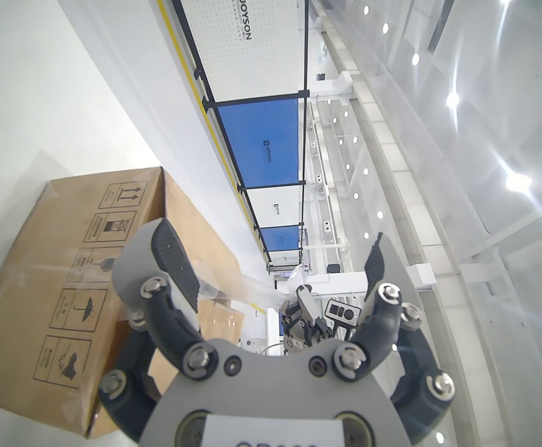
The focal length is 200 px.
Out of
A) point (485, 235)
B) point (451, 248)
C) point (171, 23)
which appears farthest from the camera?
point (451, 248)

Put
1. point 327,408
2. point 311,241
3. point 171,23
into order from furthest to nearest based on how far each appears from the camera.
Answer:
point 311,241 > point 171,23 > point 327,408

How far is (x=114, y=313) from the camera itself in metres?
0.15

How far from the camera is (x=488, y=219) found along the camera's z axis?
155.43 inches

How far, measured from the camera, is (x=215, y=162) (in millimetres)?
2534

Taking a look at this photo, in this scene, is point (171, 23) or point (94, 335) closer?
point (94, 335)

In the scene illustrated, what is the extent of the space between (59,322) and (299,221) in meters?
4.28

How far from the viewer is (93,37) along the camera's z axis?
90.9cm

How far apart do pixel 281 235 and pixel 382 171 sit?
4.21 m

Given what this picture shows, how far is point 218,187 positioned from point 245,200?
1173 mm

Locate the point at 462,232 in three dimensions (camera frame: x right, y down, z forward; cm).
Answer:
(442.7, 21.1, 456.1)

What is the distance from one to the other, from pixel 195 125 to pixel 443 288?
604.9cm

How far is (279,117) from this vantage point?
2.44 meters

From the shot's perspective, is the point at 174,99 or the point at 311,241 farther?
the point at 311,241

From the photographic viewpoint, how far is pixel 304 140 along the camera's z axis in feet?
9.04

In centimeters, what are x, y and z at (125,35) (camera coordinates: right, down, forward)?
(-91.7, -114.9, 112.3)

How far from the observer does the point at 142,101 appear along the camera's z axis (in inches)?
50.86

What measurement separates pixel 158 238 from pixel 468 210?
615.4 centimetres

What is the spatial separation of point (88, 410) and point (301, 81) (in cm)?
259.9

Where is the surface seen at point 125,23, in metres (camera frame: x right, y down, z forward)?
(-0.918, -1.233, 1.117)

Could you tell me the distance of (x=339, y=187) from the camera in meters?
7.87

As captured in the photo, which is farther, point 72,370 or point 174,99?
point 174,99

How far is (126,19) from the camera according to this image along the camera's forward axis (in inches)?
44.28
